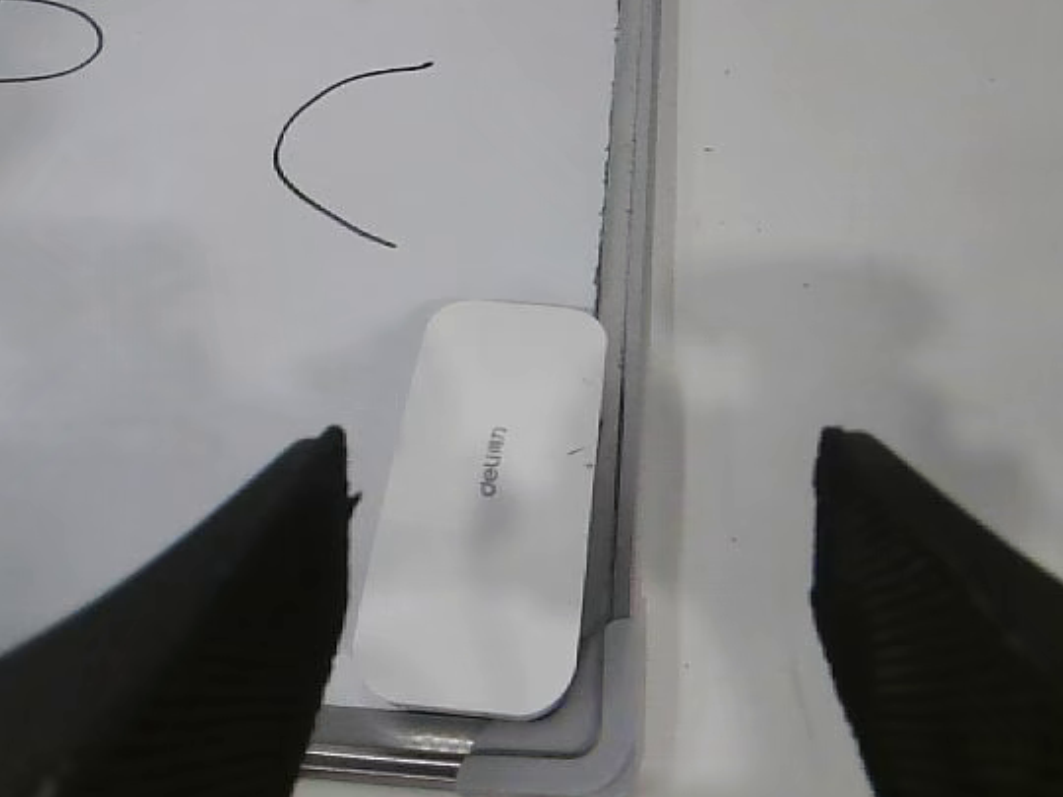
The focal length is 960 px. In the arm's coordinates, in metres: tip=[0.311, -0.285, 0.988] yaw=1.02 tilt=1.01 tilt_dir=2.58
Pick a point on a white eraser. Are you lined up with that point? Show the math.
White eraser: at (485, 504)
Spot straight below the gripper: (550, 741)
Gap right in the picture ≈ -0.021 m
Gap up in the picture ≈ 0.061 m
Picture right, in the arm's axes = (cos(yaw), sin(yaw)) = (cos(1.02), sin(1.02)) = (0.523, 0.852)
Picture up, in the arm's axes = (-sin(yaw), cos(yaw)) = (-0.852, 0.523)
Move = gap right × picture right + gap up × picture up = -0.021 × (0.523, 0.852) + 0.061 × (-0.852, 0.523) = (-0.063, 0.014) m
Target = tip + move = (0.311, -0.285) + (-0.063, 0.014) = (0.248, -0.271) m
Distance to move = √((-0.063)² + 0.014²) = 0.065 m
Lined up (within 0.02 m)? 0.065 ≥ 0.02, so no
